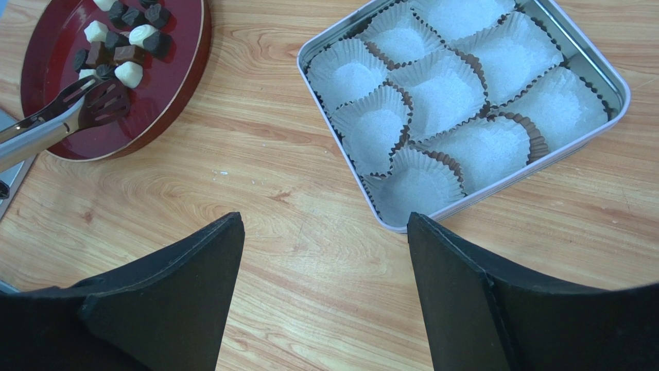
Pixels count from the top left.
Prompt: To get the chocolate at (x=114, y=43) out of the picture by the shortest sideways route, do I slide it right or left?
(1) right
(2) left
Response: 2

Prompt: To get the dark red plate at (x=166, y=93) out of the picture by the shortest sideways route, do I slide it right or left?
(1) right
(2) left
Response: 2

